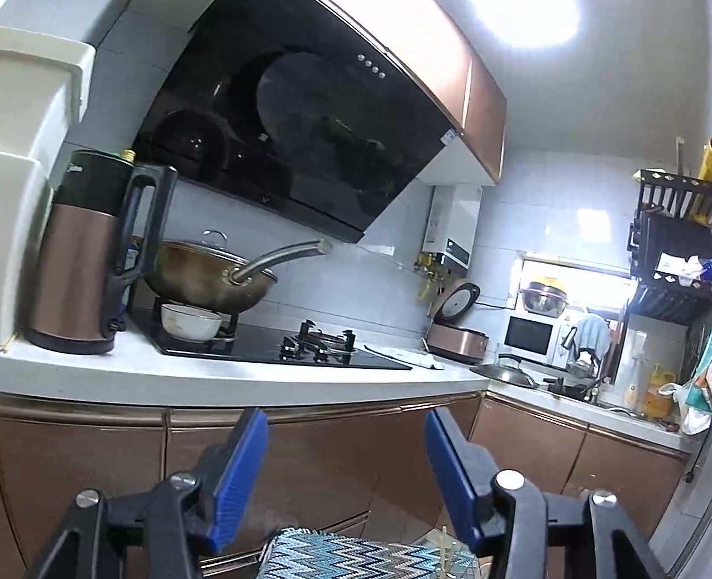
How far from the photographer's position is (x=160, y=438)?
1.231 ft

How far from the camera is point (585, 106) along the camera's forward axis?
125.7 centimetres

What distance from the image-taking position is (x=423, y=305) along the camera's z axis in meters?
1.85

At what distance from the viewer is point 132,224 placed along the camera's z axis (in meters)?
0.38

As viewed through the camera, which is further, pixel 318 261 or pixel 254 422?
pixel 318 261

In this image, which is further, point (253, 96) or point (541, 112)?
point (541, 112)

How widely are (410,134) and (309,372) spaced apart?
820 mm

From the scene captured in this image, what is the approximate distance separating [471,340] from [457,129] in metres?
1.00

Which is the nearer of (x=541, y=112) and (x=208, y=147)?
(x=208, y=147)

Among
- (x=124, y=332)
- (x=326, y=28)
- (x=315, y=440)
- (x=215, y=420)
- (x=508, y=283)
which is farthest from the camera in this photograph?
(x=508, y=283)

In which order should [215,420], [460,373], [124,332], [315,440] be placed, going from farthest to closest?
1. [460,373]
2. [315,440]
3. [124,332]
4. [215,420]

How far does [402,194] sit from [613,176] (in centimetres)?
128.4

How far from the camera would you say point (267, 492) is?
1.729 feet

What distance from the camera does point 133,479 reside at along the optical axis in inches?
13.49

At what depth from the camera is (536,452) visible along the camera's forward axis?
1.04 m

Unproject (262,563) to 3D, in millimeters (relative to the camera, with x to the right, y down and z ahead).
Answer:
(-178, 518, 481)

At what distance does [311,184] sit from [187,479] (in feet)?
3.40

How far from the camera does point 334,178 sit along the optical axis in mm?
1042

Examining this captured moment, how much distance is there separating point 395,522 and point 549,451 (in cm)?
61.6

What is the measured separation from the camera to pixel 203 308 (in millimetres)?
625

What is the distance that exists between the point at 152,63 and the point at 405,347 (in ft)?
5.56

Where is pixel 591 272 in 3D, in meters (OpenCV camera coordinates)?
(1.304, -0.127, 1.575)

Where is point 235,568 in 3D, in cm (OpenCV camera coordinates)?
(-23.4, 53.4, 47.0)
